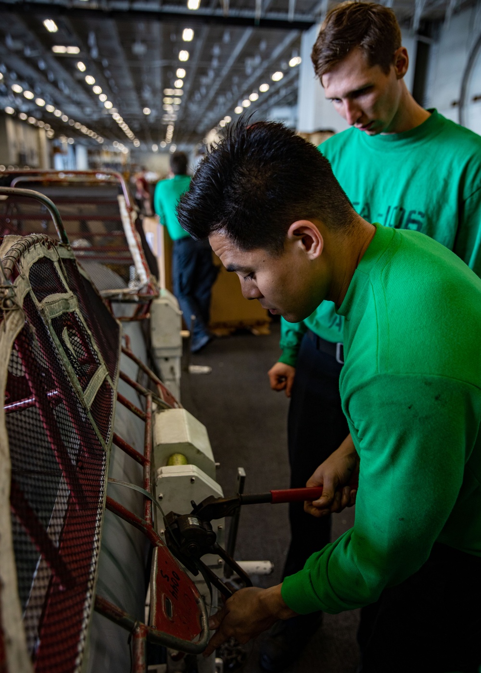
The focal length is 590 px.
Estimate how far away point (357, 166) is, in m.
1.91
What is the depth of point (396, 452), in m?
1.14
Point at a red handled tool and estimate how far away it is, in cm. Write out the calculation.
Location: (204, 536)
Endpoints: (171, 553), (320, 486)
Size in the image = √((320 − 171)² + (553 − 486)²) = 163 px
True size ≈ 38.8 cm
Distance = focal length × true size ÷ size in the image = 590 × 38.8 ÷ 163 = 140.4 cm
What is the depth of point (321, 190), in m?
1.25
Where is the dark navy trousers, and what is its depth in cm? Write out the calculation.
Location: (312, 442)
Endpoints: (302, 568), (314, 336)
Size in the image = √((314 − 302)² + (568 − 336)²) = 232 px
True size ≈ 79.9 cm
Distance = focal length × true size ÷ size in the image = 590 × 79.9 ÷ 232 = 203.2 cm
